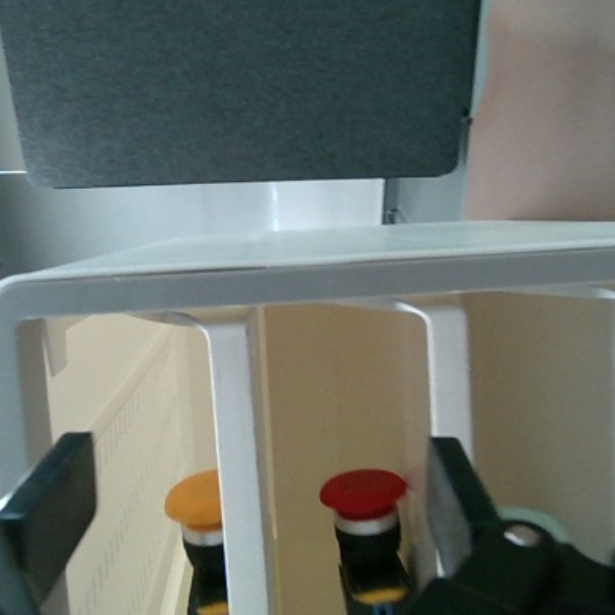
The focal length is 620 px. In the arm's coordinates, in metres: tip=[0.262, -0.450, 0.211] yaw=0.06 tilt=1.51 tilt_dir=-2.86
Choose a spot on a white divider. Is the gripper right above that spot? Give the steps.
White divider: at (235, 457)
Spot straight below the gripper: right of the image
Gap right in the image: about -0.019 m
Gap up in the image: about -0.008 m
Image right, in the arm's axes = (cos(yaw), sin(yaw)) = (cos(0.06), sin(0.06)) = (0.998, 0.060)
Image up, in the arm's axes = (-sin(yaw), cos(yaw)) = (-0.060, 0.998)
Move = gap right * image right + gap up * image up = -0.019 * (0.998, 0.060) + (-0.008) * (-0.060, 0.998) = (-0.018, -0.009) m
New position = tip + move = (0.262, -0.450) + (-0.018, -0.009) = (0.244, -0.459) m
Length of the move = sqrt((-0.018)^2 + (-0.009)^2) = 0.02012 m
Lined up (within 0.02 m)? 0.02012 >= 0.02, so no
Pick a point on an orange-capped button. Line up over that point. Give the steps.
Orange-capped button: at (197, 504)
Spot straight below the gripper: right of the image
Gap right in the image: about -0.068 m
Gap up in the image: about -0.067 m
Image right, in the arm's axes = (cos(yaw), sin(yaw)) = (cos(0.06), sin(0.06)) = (0.998, 0.060)
Image up, in the arm's axes = (-sin(yaw), cos(yaw)) = (-0.060, 0.998)
Move = gap right * image right + gap up * image up = -0.068 * (0.998, 0.060) + (-0.067) * (-0.060, 0.998) = (-0.064, -0.071) m
New position = tip + move = (0.262, -0.450) + (-0.064, -0.071) = (0.198, -0.521) m
Length of the move = sqrt((-0.064)^2 + (-0.071)^2) = 0.096 m
Lined up already (within 0.02 m)? 0.096 >= 0.02, so no
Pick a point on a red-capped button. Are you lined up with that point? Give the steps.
Red-capped button: at (363, 493)
Spot straight below the gripper: right of the image
Gap right in the image: about -0.082 m
Gap up in the image: about -0.078 m
Image right, in the arm's axes = (cos(yaw), sin(yaw)) = (cos(0.06), sin(0.06)) = (0.998, 0.060)
Image up, in the arm's axes = (-sin(yaw), cos(yaw)) = (-0.060, 0.998)
Move = gap right * image right + gap up * image up = -0.082 * (0.998, 0.060) + (-0.078) * (-0.060, 0.998) = (-0.077, -0.083) m
New position = tip + move = (0.262, -0.450) + (-0.077, -0.083) = (0.185, -0.533) m
Length of the move = sqrt((-0.077)^2 + (-0.083)^2) = 0.113 m
Lined up (within 0.02 m)? 0.113 >= 0.02, so no
